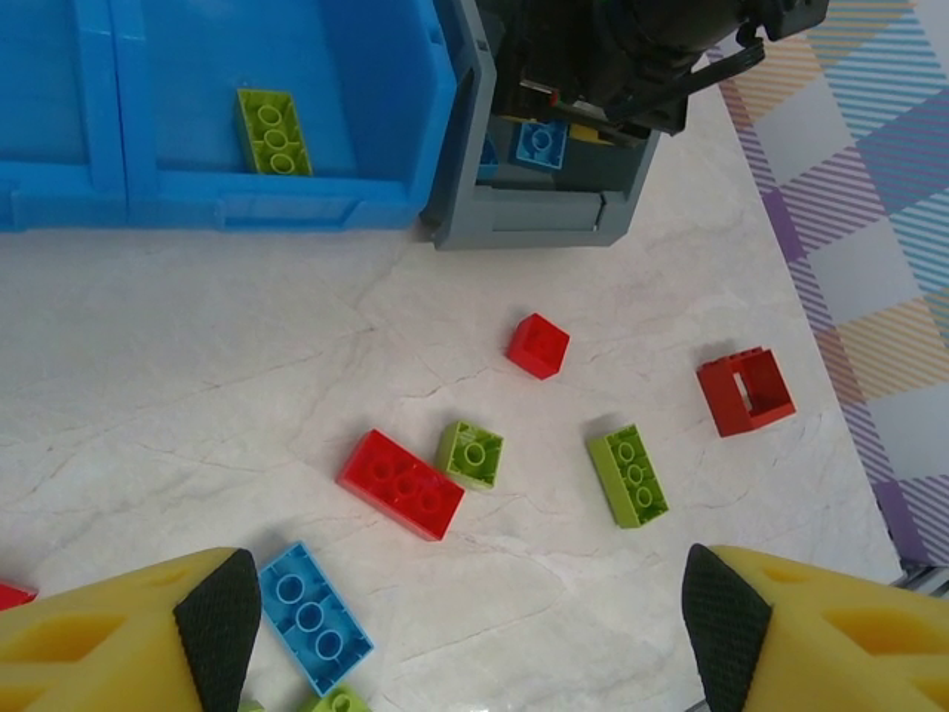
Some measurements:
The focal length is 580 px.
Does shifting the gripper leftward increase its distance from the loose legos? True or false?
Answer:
False.
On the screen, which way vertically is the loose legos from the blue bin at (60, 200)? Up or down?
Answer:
down
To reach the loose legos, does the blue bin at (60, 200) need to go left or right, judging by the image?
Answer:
right
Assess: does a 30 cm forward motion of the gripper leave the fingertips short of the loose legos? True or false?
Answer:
False.
